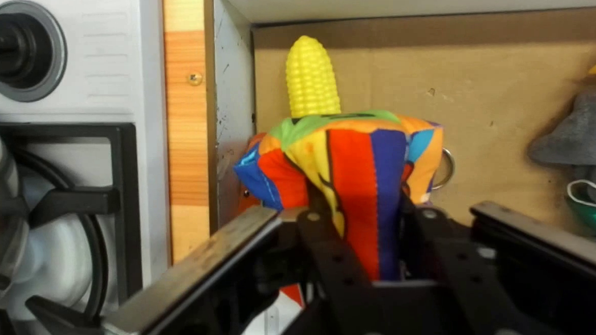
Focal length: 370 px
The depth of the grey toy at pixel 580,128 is 22.5 cm.
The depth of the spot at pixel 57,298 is 19.6 cm.
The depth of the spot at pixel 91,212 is 18.4 cm.
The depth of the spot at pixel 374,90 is 26.3 cm.
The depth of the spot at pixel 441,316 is 8.5 cm.
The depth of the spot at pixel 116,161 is 18.4 cm.
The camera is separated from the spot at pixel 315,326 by 8.3 cm.
